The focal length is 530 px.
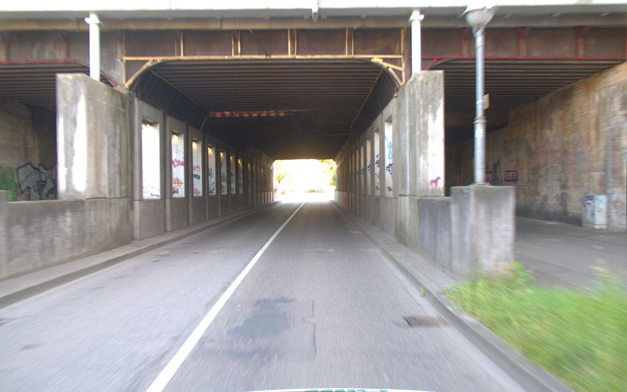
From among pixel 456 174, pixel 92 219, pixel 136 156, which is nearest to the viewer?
pixel 92 219

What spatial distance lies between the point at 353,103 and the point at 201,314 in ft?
53.9

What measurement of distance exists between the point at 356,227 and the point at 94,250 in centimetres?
1118

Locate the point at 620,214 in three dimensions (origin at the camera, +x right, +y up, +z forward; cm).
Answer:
(858, -60, 1497)

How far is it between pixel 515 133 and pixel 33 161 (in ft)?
65.6

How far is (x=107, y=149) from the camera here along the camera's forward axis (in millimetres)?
12548

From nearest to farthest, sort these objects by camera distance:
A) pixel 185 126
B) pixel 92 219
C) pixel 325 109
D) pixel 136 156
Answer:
pixel 92 219
pixel 136 156
pixel 185 126
pixel 325 109

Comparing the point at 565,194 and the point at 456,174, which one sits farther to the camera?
the point at 456,174

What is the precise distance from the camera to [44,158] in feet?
71.9

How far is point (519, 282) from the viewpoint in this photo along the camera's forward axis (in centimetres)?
713

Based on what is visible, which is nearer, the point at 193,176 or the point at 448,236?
the point at 448,236

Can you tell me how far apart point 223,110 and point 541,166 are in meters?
13.3

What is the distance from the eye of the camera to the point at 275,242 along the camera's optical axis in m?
15.0

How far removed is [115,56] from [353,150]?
1906 centimetres

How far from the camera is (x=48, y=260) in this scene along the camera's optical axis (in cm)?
972

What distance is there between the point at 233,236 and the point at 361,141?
10.8 metres

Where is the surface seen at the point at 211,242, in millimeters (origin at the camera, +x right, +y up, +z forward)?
(-3165, -1406, 15525)

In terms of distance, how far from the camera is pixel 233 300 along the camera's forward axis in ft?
24.4

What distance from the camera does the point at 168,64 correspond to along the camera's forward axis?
48.3 feet

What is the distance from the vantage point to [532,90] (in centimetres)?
1926

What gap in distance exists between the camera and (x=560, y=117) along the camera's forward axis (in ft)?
60.9

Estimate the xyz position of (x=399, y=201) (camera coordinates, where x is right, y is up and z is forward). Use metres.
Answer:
(2.17, -0.22, 14.09)

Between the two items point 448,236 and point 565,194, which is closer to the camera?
point 448,236
